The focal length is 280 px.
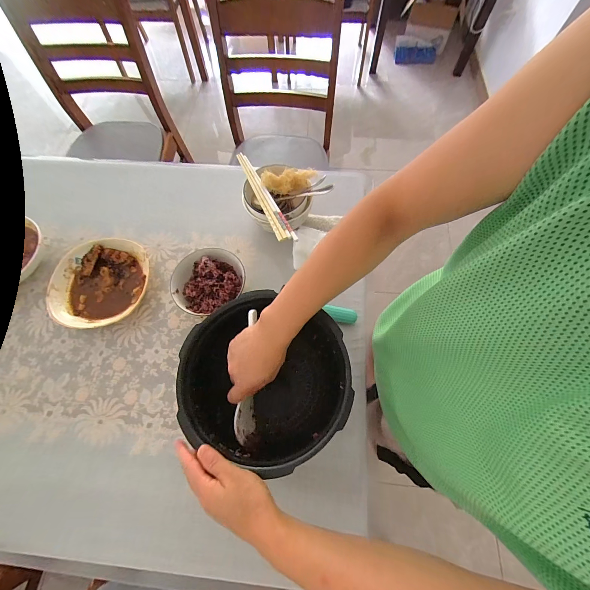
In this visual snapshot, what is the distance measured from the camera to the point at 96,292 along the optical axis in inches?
22.72

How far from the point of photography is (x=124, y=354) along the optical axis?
540 millimetres

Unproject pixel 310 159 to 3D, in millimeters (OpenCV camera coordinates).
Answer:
(73, -621, 1285)

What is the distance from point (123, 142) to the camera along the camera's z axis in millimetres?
1241

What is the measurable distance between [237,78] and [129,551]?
4.465 feet

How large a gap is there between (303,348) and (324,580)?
1.025 ft

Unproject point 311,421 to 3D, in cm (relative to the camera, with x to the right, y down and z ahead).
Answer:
(2.7, 20.9, 46.3)

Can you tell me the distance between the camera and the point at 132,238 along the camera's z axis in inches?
25.19

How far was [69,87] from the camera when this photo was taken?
3.702 ft

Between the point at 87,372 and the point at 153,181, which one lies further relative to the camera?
the point at 153,181

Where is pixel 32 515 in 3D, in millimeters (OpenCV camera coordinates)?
(-414, 347, 443)

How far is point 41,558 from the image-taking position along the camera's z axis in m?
0.428

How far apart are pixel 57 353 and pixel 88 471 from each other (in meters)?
0.228

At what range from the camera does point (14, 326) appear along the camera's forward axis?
570mm

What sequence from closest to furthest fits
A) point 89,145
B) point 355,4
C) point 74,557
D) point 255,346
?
point 255,346 → point 74,557 → point 89,145 → point 355,4

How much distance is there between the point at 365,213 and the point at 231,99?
3.590 ft

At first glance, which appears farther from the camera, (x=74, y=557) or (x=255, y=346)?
(x=74, y=557)

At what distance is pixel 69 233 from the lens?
0.650m

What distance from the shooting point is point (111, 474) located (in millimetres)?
464

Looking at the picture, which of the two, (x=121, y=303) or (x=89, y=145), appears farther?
(x=89, y=145)

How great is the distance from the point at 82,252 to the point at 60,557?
20.64 inches

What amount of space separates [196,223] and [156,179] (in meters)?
0.181

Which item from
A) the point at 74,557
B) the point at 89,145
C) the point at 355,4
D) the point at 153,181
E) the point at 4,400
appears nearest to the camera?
the point at 74,557
